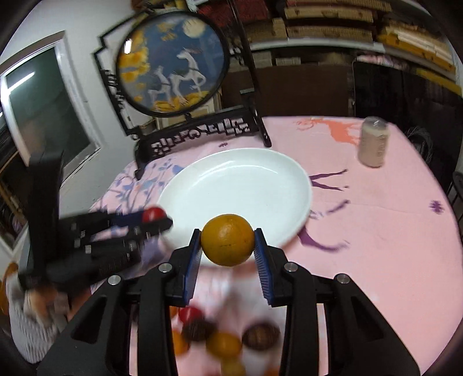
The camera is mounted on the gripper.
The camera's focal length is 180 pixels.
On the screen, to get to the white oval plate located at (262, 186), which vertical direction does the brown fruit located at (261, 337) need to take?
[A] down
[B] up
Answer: B
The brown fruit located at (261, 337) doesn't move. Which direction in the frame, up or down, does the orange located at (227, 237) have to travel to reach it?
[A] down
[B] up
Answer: A
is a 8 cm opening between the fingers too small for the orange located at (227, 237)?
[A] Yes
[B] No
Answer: B
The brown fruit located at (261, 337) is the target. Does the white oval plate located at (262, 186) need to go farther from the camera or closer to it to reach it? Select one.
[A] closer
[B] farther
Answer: A
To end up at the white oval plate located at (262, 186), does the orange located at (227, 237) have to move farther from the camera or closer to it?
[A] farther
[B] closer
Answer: A
